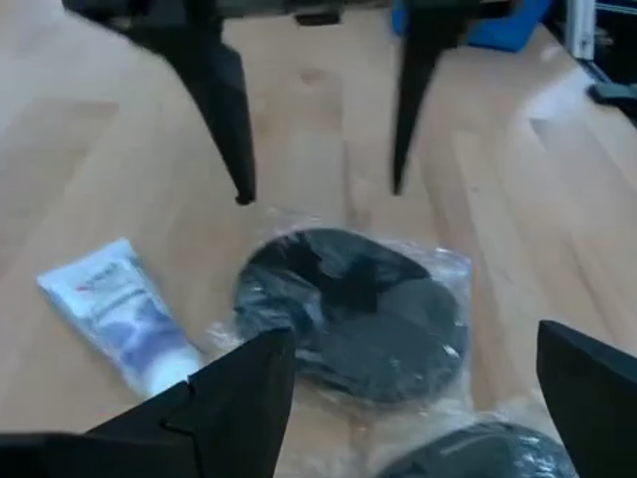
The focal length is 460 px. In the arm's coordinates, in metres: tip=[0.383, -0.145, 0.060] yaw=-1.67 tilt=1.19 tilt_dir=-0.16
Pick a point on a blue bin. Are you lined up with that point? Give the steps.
Blue bin: pixel (502, 34)
Where the gripper would land if lowered straight down: (367, 462)
Gap right in the picture: about 0.119 m
Gap up in the picture: about 0.395 m
Picture right, in the arm's axes = (cos(yaw), sin(yaw)) = (cos(-1.67), sin(-1.67)) = (-0.099, -0.995)
Picture up, in the arm's axes = (-sin(yaw), cos(yaw)) = (0.995, -0.099)
Move = gap right * picture right + gap up * picture up = 0.119 * (-0.099, -0.995) + 0.395 * (0.995, -0.099) = (0.381, -0.158) m
Target = tip + move = (0.383, -0.145) + (0.381, -0.158) = (0.764, -0.303) m
Length of the move = sqrt(0.381^2 + (-0.158)^2) = 0.412 m
Lined up (within 0.02 m)? 0.412 >= 0.02, so no
